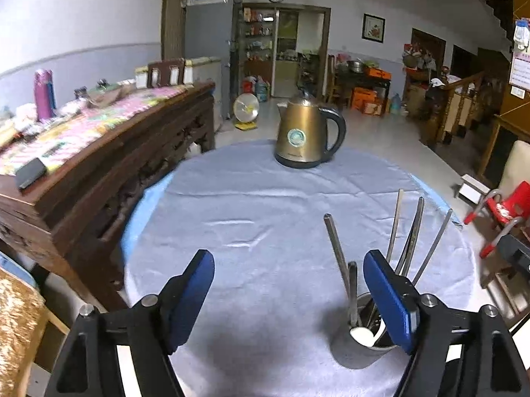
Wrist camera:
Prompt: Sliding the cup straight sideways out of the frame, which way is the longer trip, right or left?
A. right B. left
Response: B

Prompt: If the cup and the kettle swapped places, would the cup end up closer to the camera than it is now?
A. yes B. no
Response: B

